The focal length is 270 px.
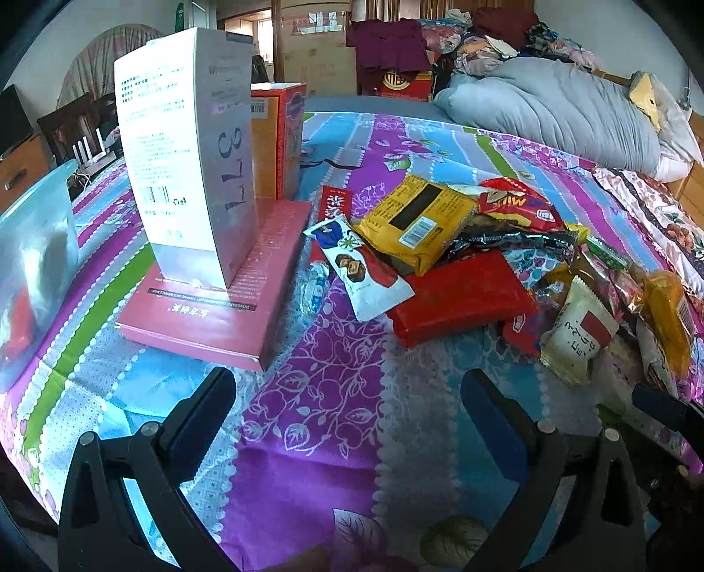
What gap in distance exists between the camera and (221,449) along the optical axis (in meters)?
0.12

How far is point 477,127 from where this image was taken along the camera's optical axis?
680 millimetres

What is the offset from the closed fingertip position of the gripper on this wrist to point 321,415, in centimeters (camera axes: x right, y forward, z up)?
(-1.6, 0.6, -3.2)

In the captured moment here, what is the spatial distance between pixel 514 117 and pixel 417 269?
0.80m

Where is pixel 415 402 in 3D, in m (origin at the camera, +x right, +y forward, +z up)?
(0.038, 0.147, -0.064)

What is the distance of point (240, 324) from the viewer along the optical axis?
15.9 centimetres

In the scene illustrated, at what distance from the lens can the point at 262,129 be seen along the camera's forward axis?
0.21 meters

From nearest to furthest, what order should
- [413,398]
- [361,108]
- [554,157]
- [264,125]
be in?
[413,398], [264,125], [554,157], [361,108]

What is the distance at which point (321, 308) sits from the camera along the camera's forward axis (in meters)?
0.18

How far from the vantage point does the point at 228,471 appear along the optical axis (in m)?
0.11

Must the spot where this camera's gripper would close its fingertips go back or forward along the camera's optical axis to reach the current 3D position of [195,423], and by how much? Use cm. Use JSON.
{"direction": "back", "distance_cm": 6.0}

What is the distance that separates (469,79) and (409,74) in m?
0.36

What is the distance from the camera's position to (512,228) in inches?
7.45

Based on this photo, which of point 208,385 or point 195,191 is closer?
point 208,385

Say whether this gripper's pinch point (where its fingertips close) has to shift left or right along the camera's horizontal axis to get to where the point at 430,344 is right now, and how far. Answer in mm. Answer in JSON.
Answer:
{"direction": "right", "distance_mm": 54}

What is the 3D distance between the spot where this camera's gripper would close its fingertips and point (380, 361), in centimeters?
4.0

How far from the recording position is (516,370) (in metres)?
0.16

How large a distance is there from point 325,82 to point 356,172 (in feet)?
4.56

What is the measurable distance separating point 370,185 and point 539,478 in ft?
1.07

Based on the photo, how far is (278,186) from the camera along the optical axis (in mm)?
256

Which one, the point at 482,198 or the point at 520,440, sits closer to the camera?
the point at 520,440

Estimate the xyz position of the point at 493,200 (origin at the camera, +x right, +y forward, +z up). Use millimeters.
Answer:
(132, 217, 87)

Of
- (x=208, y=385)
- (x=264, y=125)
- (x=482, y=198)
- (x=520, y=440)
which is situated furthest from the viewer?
(x=482, y=198)

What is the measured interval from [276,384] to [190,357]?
0.07 meters

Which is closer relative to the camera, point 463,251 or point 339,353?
point 339,353

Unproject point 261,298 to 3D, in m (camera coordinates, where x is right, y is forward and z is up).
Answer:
(-0.060, 0.174, -0.004)

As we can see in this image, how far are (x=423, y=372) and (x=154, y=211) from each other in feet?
0.65
